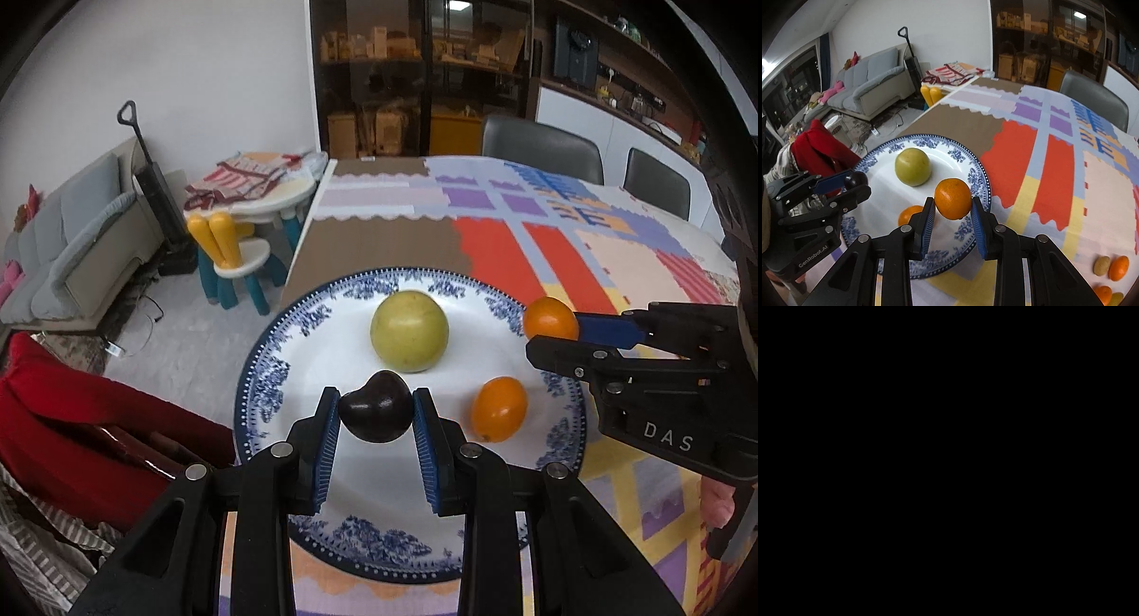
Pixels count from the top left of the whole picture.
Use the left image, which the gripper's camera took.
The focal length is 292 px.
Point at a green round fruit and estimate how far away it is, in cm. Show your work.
Pixel: (408, 329)
Edge pixels: (409, 290), (409, 373)
Span in the image = 373 - 290 = 83 px
True span ≈ 4.9 cm
Depth = focal length * true span / span in the image = 292 * 4.9 / 83 = 17.2 cm
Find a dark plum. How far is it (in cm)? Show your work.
Pixel: (376, 412)
Edge pixels: (349, 431), (409, 390)
Span in the image = sqrt((409 - 349)^2 + (431 - 390)^2) = 73 px
True span ≈ 2.8 cm
Depth = focal length * true span / span in the image = 292 * 2.8 / 73 = 11.2 cm
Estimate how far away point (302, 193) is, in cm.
96.0
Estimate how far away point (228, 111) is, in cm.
104.1
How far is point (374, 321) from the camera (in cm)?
16.6
